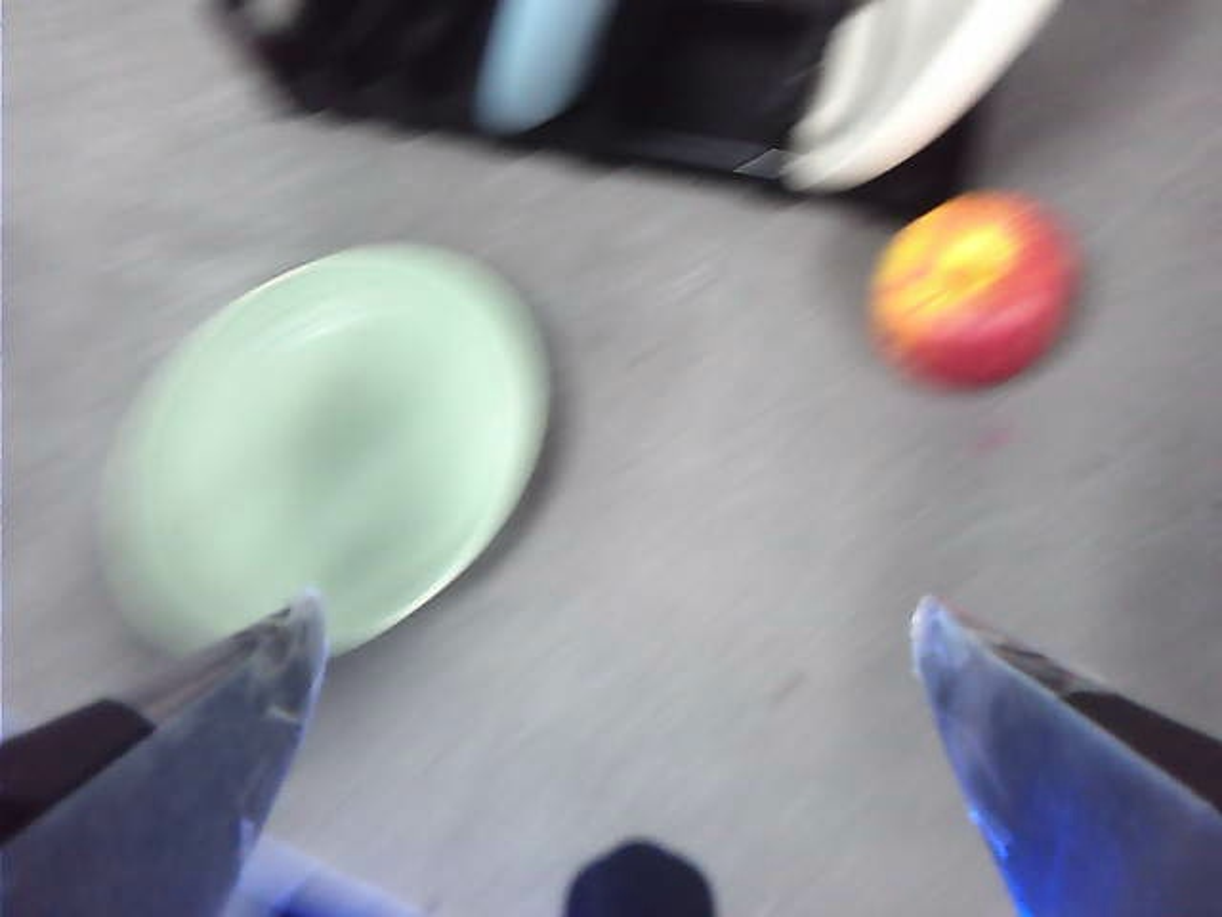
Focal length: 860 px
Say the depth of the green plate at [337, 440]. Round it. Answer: Roughly 44 centimeters from the viewpoint.
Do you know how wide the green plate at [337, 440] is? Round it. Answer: 25 centimeters or so.
